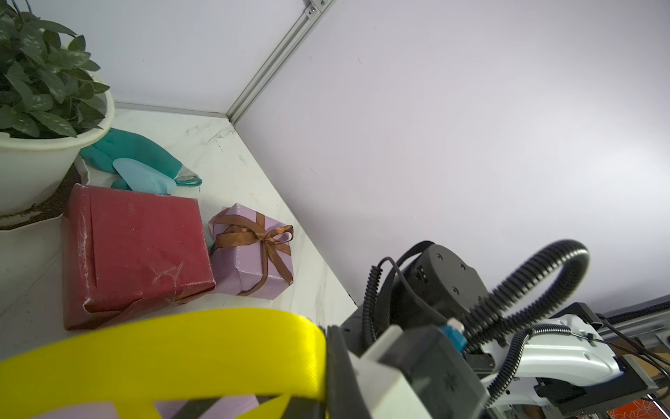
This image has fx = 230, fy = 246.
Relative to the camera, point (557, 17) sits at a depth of 47.3 cm.
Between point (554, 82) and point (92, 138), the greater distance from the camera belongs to point (554, 82).
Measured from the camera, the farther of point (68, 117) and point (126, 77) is point (126, 77).
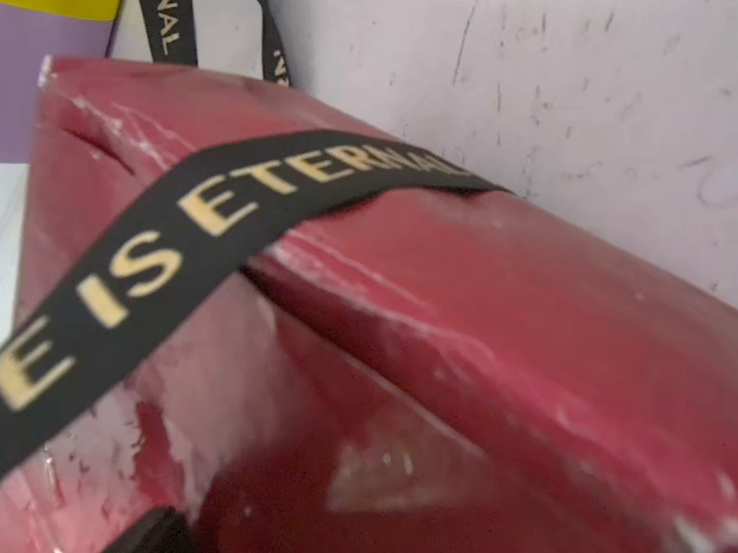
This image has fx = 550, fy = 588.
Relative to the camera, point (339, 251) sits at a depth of 7.4 cm.
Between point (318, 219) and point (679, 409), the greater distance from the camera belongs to point (318, 219).
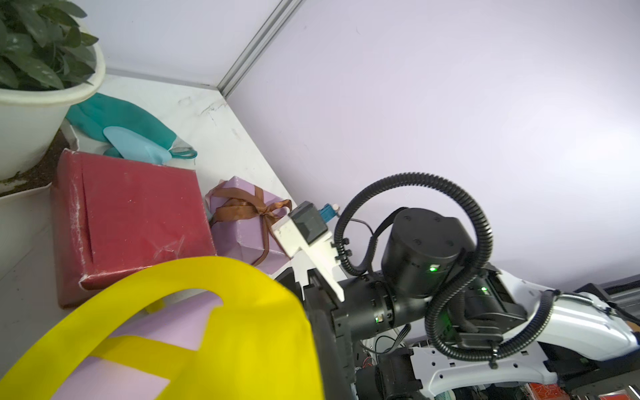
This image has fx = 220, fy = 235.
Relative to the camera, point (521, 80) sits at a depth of 49.4 cm.
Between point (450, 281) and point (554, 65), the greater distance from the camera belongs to point (554, 65).
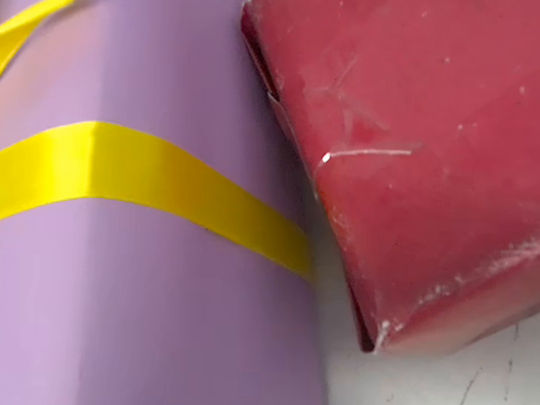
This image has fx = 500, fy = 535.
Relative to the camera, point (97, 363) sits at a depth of 11.0 cm.
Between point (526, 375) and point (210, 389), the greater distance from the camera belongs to point (526, 375).
